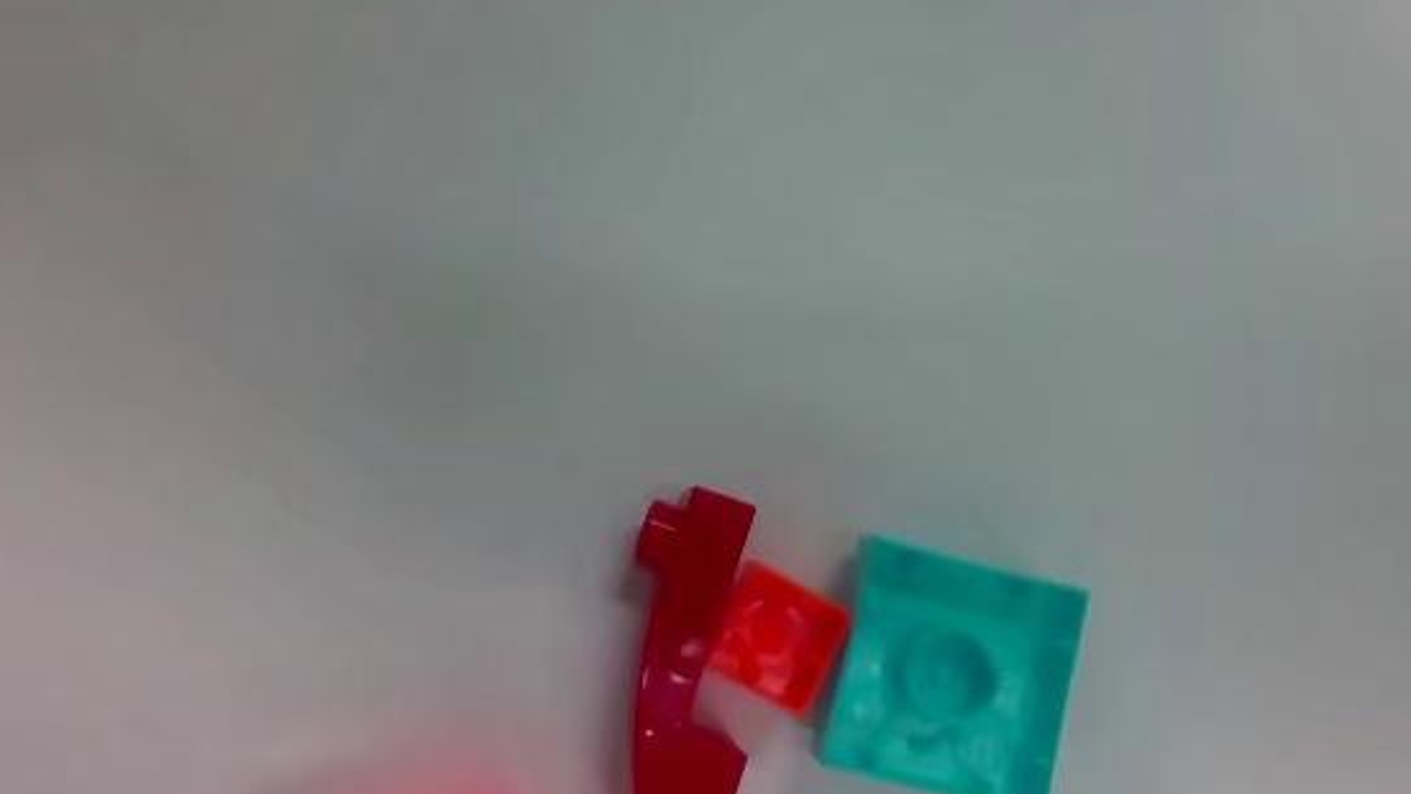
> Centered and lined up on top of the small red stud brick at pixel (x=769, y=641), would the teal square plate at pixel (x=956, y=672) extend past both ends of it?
yes
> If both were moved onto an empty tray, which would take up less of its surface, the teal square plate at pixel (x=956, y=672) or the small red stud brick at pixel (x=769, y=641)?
the small red stud brick
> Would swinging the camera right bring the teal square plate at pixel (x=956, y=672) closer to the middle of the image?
yes
